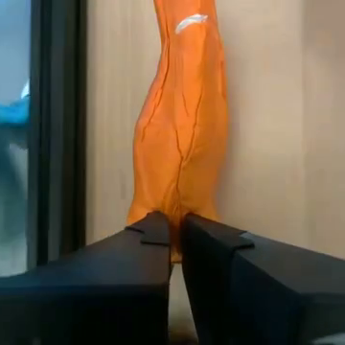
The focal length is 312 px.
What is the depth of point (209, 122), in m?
0.110
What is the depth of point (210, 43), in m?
0.108
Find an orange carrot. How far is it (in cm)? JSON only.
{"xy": [181, 134], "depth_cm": 10.6}
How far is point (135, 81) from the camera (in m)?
0.149
